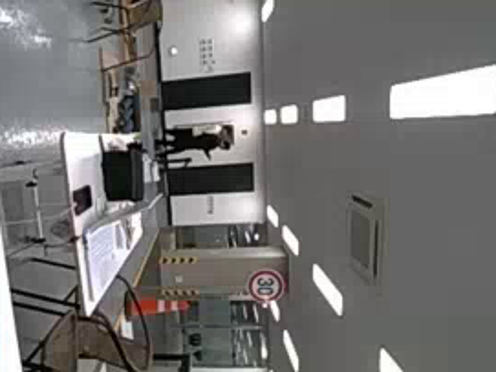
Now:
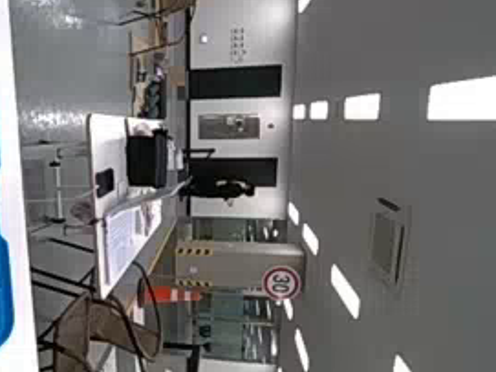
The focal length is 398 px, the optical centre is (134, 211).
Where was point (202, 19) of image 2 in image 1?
[170, 32]
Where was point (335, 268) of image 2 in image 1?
[317, 267]
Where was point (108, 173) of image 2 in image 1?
[85, 190]
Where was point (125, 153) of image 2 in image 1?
[101, 168]
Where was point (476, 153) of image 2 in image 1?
[438, 147]
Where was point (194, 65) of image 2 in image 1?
[166, 76]
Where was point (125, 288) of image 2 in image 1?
[110, 303]
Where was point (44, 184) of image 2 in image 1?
[23, 205]
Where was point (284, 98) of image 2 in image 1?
[255, 104]
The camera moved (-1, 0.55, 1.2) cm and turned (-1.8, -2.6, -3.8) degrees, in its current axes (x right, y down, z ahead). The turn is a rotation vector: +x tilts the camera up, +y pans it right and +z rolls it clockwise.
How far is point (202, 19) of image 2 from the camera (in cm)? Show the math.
Match in image 1: (170, 32)
Lens distortion: small
Without the rotation = (170, 32) rotated by (1.8, 2.6, 3.8) degrees = (201, 19)
Parallax in x = 201 - 202 = -1 px, too small to triangulate
Estimated depth: about 807.1 cm
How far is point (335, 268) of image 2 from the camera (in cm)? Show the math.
Match in image 1: (317, 267)
Lens distortion: small
Without the rotation = (317, 267) rotated by (1.8, 2.6, 3.8) degrees = (335, 268)
Parallax in x = 335 - 335 = 0 px, too small to triangulate
Estimated depth: about 566.8 cm
